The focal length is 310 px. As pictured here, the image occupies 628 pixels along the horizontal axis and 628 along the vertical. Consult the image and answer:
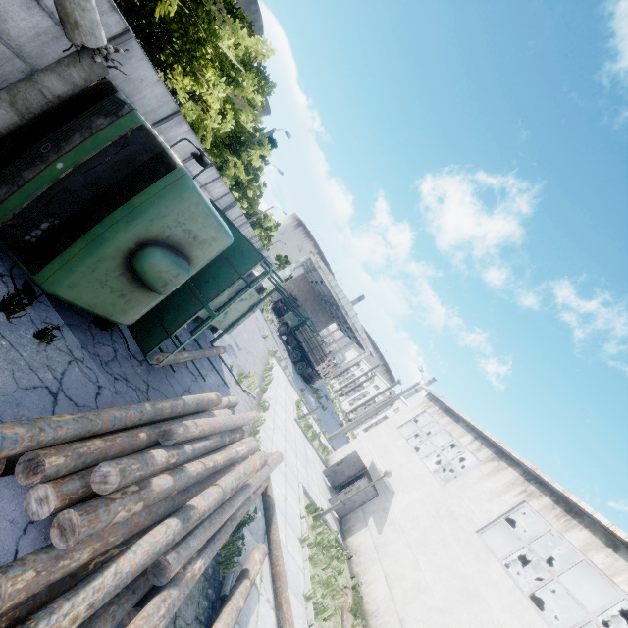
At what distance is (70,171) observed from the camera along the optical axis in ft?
15.7

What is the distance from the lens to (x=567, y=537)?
9.52 metres

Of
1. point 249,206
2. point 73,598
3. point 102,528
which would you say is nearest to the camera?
point 73,598

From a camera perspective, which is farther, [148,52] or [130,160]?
[148,52]

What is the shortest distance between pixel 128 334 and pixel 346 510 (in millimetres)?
13193

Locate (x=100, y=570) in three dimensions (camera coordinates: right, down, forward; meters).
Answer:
(-2.19, 2.63, 3.22)

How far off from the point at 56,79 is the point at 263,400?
38.9ft

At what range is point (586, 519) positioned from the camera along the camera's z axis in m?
9.67

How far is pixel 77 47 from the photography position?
4.51m

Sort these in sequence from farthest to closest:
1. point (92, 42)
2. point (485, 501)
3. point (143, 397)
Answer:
point (485, 501)
point (143, 397)
point (92, 42)

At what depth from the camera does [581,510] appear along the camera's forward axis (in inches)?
389

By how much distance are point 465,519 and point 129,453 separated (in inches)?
488

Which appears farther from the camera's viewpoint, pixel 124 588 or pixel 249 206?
pixel 249 206

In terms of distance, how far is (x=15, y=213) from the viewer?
4.71 meters

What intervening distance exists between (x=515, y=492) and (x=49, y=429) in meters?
14.3

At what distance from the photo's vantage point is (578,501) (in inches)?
387

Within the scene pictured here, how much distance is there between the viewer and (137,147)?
5055 mm

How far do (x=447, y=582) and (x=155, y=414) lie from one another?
1113 cm

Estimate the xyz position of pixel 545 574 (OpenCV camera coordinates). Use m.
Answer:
(14.91, 16.81, 20.27)

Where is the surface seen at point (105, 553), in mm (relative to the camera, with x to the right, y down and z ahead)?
(-2419, 2783, 3643)

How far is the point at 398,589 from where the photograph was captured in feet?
35.4

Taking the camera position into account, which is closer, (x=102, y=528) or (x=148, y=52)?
(x=102, y=528)

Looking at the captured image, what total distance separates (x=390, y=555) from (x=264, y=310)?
1021 inches
